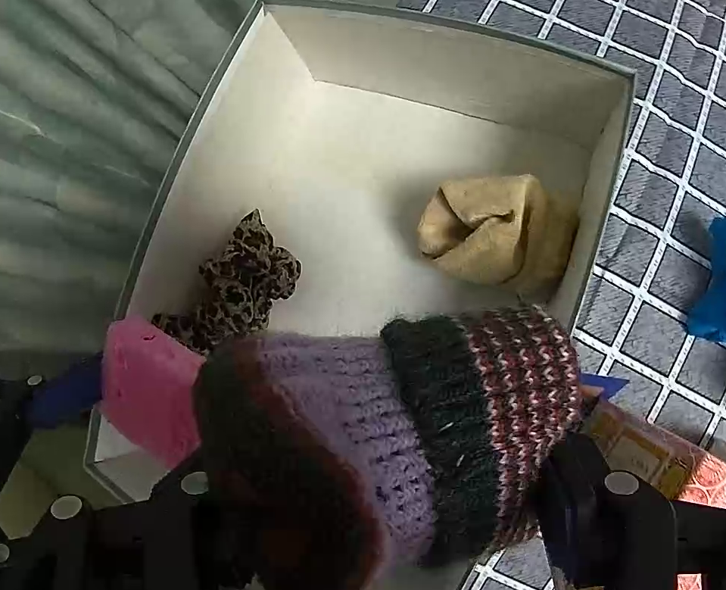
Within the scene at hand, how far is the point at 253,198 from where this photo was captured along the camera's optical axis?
30.2 cm

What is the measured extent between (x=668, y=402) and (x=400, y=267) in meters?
0.186

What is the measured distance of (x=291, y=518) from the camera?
0.075m

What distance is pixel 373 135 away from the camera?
0.295m

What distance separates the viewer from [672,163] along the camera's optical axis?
241 mm

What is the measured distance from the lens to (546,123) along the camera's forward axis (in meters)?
0.245

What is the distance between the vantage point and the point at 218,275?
249 mm

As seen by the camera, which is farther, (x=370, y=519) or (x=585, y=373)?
(x=585, y=373)

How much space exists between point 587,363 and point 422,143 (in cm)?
17.0

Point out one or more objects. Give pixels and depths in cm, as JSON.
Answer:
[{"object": "pink sponge", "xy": [148, 399], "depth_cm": 16.5}, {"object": "orange patterned box", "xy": [696, 482], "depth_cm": 10.3}]

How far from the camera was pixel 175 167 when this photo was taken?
223mm

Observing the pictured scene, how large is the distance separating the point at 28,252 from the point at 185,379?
0.706 metres

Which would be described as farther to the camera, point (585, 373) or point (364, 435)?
point (585, 373)

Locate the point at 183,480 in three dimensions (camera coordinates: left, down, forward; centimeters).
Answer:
(3.7, 3.8, 8.5)

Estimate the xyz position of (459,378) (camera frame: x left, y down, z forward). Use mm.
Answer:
(-17, 15, 79)

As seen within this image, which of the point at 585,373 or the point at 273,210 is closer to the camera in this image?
the point at 585,373

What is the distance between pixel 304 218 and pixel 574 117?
7.02 inches

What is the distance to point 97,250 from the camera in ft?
2.641
